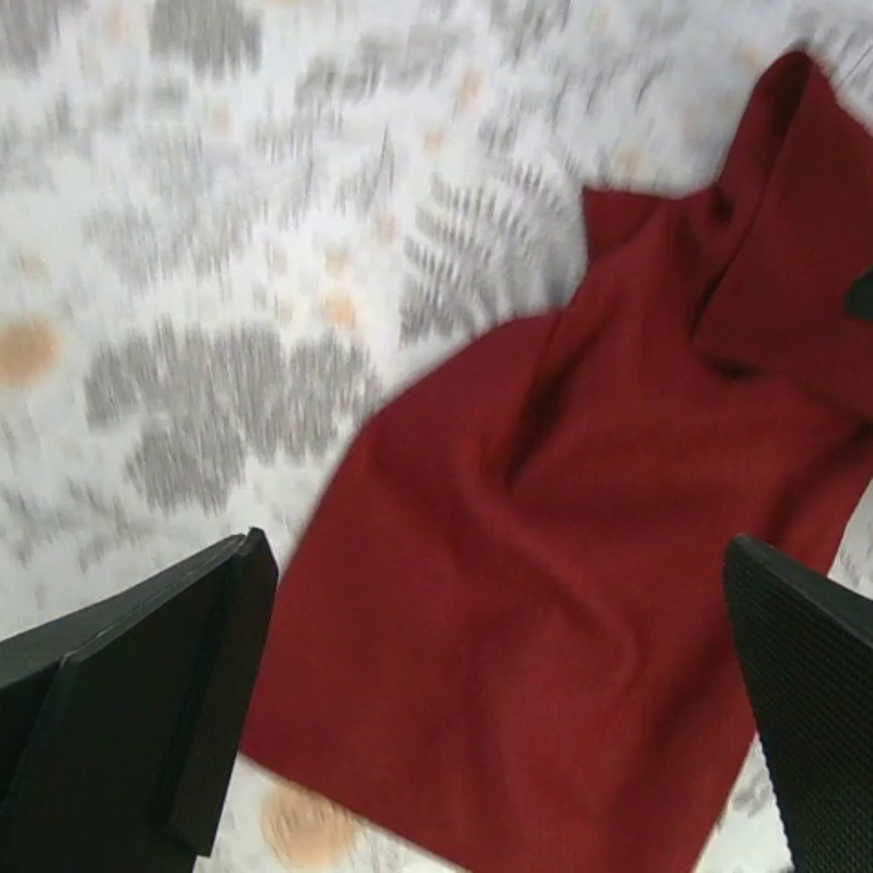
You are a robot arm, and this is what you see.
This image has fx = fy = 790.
How far in front of the tool tip does the red cloth at (497, 699) sit along the tool axis, ignoring sideways offset? Answer in inches. A rough figure will do. Answer in JSON.
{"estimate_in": 2}

